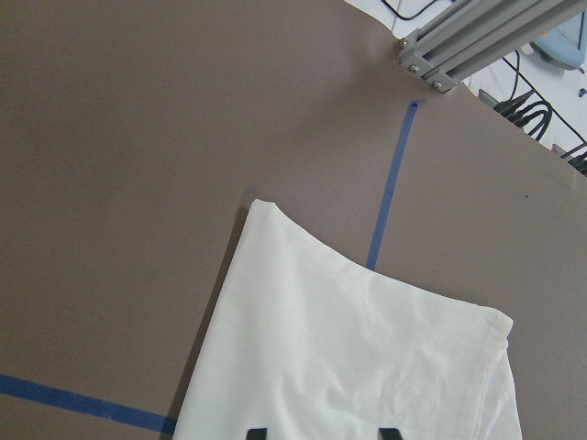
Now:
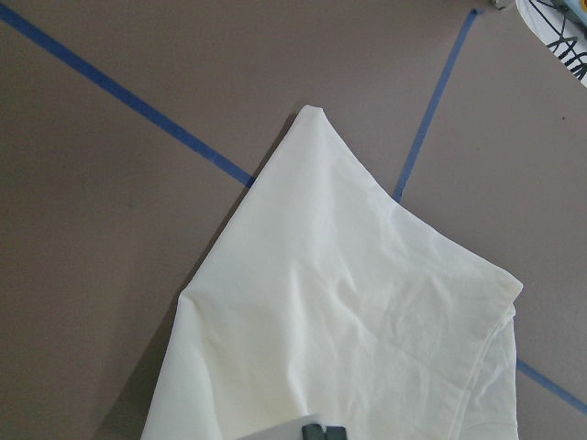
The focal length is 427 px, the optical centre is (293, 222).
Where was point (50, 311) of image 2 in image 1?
out of view
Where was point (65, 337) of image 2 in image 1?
out of view
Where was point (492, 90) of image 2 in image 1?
[444, 192]
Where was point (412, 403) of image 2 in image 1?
out of view
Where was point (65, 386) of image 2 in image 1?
out of view
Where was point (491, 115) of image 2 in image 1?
[446, 223]
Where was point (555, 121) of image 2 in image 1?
[519, 202]
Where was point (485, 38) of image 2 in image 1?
[430, 131]
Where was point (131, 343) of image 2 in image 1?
out of view
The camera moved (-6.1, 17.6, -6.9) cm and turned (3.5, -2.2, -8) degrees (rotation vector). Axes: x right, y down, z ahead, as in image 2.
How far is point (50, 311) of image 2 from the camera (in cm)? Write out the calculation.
Same point in image 1: out of view, so can't triangulate
Depth by eye ≈ 27.5 cm
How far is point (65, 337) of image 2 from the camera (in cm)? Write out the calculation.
Same point in image 1: out of view, so can't triangulate
Depth by eye ≈ 27.7 cm
